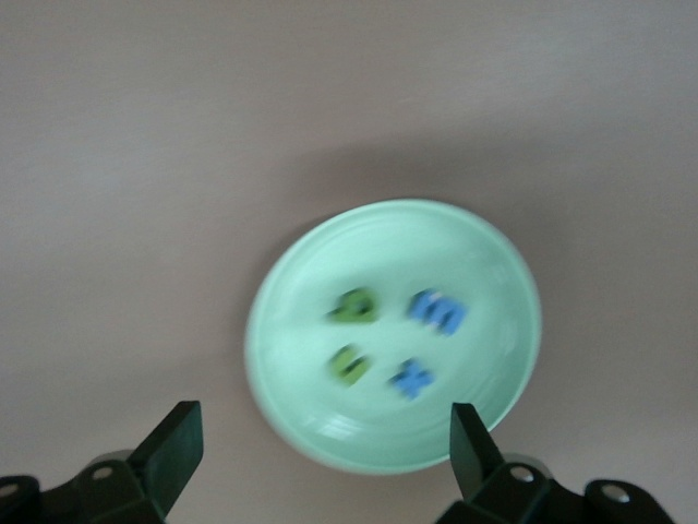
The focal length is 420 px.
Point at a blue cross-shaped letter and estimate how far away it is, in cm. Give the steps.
Pixel: (412, 379)
Edges: (401, 389), (421, 369)
Size in the image = √((421 - 401)² + (389 - 369)²) = 28 px
Physical size ≈ 2.1 cm
Distance from the camera = focal length × physical size / size in the image = 420 × 2.1 / 28 = 31.5 cm
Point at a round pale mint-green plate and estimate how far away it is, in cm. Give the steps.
Pixel: (398, 248)
Edges: (267, 417), (517, 253)
Size in the image = √((517 - 267)² + (417 - 253)²) = 299 px
Physical size ≈ 20.3 cm
Distance from the camera = focal length × physical size / size in the image = 420 × 20.3 / 299 = 28.5 cm
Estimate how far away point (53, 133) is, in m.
0.258
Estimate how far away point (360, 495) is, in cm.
34.7
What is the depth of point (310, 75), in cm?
26.9
